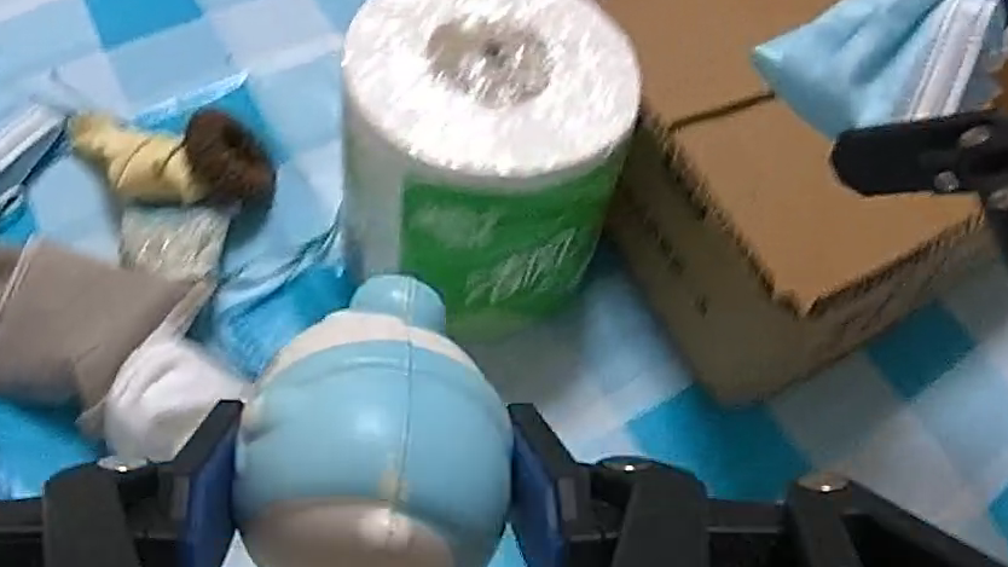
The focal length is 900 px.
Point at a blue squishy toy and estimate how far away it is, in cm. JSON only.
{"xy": [371, 463], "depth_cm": 11.7}
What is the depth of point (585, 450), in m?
0.309
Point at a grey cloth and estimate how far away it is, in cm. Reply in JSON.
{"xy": [41, 322], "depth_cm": 31.3}
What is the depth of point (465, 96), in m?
0.279
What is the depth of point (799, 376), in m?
0.309
